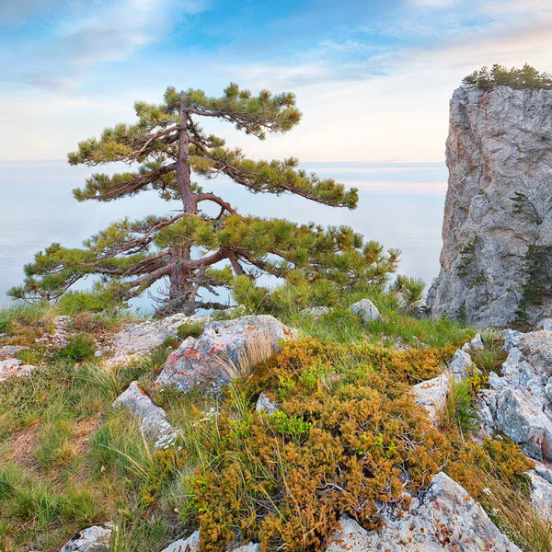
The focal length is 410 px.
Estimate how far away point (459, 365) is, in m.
4.287
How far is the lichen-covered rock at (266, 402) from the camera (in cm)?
368.8
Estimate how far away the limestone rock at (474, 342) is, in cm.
503.5
